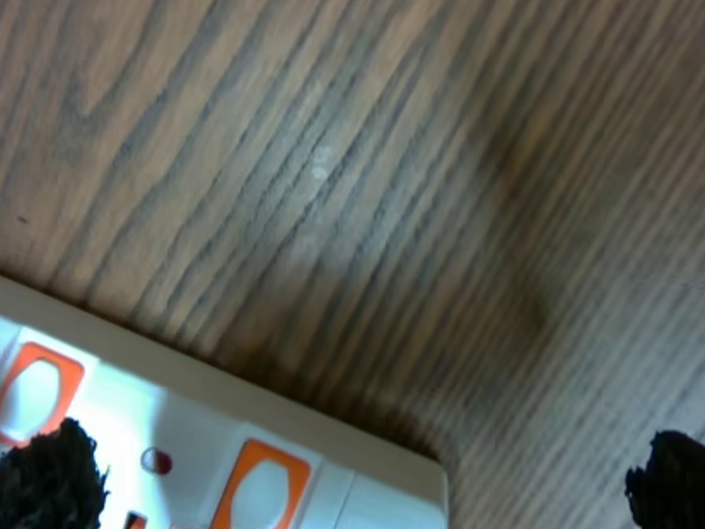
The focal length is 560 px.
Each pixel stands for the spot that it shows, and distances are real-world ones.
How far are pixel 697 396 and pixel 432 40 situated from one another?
0.331ft

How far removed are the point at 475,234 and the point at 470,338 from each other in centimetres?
2.5

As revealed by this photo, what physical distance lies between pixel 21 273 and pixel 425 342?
0.346 feet

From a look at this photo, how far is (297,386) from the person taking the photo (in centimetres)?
13.9

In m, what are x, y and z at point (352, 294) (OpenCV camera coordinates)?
(0.000, 0.007, 0.132)

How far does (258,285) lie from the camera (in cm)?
13.6

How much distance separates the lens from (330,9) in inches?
4.82

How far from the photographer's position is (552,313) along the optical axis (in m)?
0.125

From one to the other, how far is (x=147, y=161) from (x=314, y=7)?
5.4 cm

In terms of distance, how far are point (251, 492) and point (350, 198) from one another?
0.068m

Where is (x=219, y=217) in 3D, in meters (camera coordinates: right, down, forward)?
(-0.032, -0.011, 0.135)

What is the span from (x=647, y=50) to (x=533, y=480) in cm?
10.2

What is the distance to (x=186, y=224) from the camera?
137 millimetres

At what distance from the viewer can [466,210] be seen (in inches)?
4.91

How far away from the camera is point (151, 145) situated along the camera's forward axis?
0.135m

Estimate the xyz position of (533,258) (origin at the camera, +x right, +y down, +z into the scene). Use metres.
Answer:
(0.041, -0.001, 0.124)

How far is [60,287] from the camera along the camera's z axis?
0.477ft

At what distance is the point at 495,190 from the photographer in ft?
0.403

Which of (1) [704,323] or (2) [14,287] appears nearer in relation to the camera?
(1) [704,323]
